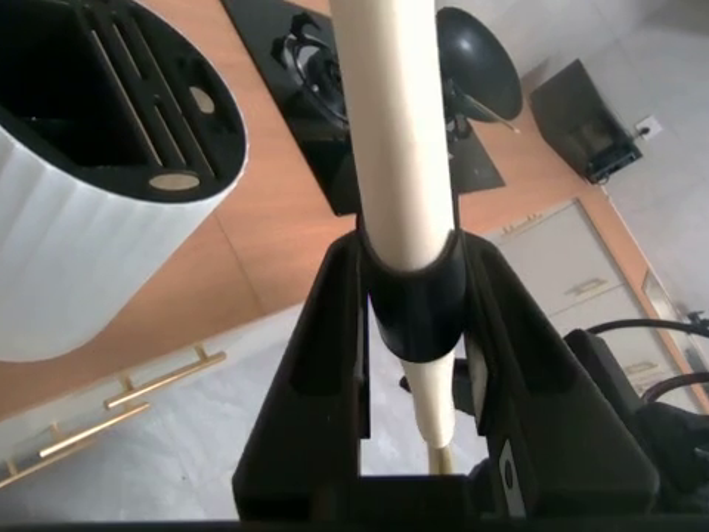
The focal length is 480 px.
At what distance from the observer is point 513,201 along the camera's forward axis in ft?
3.786

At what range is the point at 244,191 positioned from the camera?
1.896ft

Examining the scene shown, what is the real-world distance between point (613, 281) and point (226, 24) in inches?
65.67

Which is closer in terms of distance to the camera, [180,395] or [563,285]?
[180,395]

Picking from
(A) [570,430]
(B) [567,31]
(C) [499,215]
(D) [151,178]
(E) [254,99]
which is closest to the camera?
(A) [570,430]

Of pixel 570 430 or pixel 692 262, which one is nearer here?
pixel 570 430

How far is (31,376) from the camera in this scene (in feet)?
1.114

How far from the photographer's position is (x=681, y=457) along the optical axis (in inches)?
5.82

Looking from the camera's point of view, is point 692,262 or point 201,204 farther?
point 692,262

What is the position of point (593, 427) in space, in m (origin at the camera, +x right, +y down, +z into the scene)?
(0.033, 0.022, 0.063)

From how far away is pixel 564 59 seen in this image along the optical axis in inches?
70.89

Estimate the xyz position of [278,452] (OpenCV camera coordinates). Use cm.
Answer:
(-1.0, 2.5, 6.3)

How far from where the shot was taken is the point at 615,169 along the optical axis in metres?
1.758

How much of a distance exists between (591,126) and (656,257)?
2.068ft

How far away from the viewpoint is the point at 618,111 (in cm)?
185.4

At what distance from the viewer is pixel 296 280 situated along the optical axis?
58.1 cm

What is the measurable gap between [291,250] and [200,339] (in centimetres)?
18.3

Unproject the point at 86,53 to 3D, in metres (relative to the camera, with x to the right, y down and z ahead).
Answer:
(-0.136, -0.108, 0.249)

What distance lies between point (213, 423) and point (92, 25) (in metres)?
1.173

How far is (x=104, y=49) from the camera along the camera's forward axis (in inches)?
10.10

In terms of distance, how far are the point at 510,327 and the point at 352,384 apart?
29 millimetres

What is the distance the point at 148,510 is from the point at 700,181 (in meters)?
2.087

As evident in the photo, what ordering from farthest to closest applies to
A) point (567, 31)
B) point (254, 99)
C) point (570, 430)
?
point (567, 31), point (254, 99), point (570, 430)
